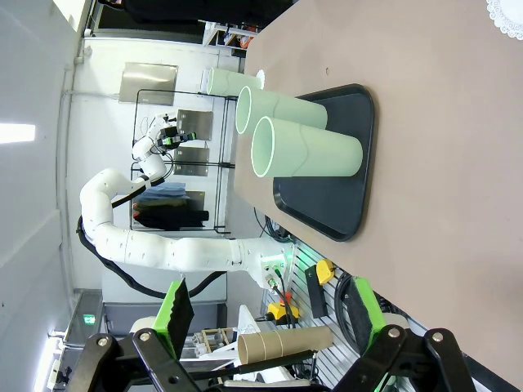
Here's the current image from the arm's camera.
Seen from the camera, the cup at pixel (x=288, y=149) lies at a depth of 38.5 cm.
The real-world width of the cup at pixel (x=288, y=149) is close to 7.2 cm.
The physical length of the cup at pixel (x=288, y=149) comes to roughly 17.3 cm.
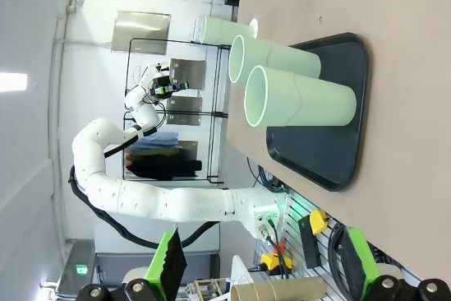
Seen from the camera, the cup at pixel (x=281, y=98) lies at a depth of 38.5 cm.
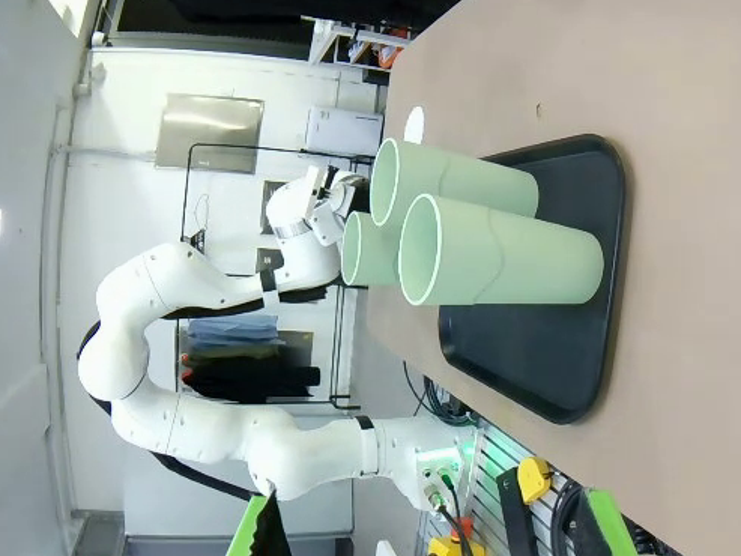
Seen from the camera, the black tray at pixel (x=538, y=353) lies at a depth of 53.7 cm.
